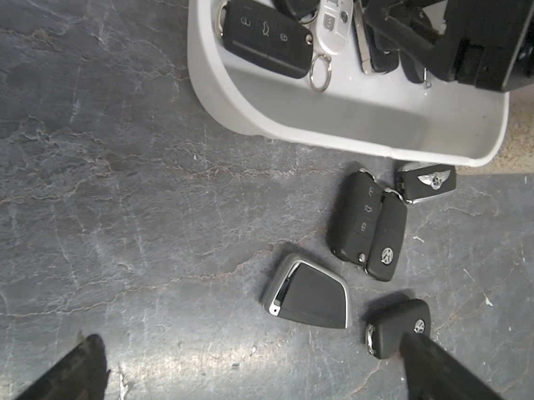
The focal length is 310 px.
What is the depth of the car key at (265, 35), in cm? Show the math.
Real size ≈ 3.6 cm
Edge pixels: (252, 62), (277, 11)
Size in pixels = sqrt((277 - 252)^2 + (62 - 11)^2) = 57 px
Depth = focal length * real size / size in pixels = 310 * 3.6 / 57 = 19.6 cm
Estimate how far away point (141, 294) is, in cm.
17.9
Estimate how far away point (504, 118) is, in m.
0.236
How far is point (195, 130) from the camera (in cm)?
19.5
